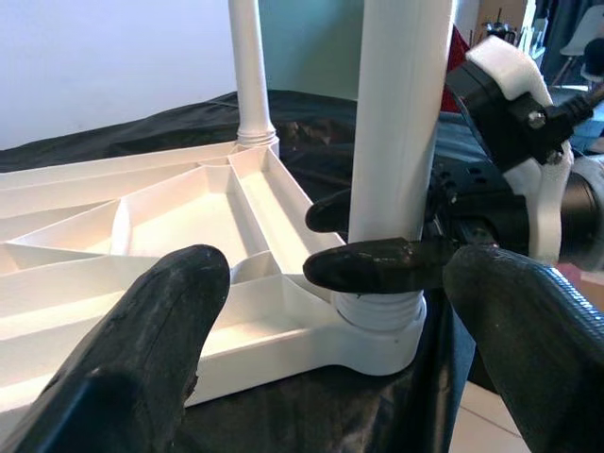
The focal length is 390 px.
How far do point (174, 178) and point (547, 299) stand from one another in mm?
365

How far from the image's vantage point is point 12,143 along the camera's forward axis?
55.3cm

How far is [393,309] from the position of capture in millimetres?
203

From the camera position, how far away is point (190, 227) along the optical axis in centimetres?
34.2

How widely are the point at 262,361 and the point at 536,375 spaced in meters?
0.164

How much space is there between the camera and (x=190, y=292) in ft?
0.259

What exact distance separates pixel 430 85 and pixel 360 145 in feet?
0.132

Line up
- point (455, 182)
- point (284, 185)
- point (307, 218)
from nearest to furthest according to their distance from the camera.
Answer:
point (455, 182) < point (307, 218) < point (284, 185)

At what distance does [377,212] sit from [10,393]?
0.205 meters

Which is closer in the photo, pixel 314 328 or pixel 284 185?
pixel 314 328

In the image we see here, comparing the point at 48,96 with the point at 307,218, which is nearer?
the point at 307,218

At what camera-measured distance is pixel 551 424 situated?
0.066 m

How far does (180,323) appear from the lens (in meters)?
0.074

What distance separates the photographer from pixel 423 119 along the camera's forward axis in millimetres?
160

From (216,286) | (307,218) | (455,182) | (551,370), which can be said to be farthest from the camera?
(307,218)

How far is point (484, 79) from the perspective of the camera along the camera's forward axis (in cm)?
14.6

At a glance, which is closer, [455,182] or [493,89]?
[493,89]

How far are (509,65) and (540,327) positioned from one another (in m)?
0.113

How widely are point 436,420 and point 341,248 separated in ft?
0.370

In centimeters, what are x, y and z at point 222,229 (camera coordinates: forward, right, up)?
(33.8, -7.6, -0.3)

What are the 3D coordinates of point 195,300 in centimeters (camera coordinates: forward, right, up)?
(8.1, -2.4, -1.6)

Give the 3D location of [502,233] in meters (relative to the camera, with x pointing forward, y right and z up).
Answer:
(0.174, 0.089, -0.003)

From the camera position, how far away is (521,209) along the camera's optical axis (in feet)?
0.566
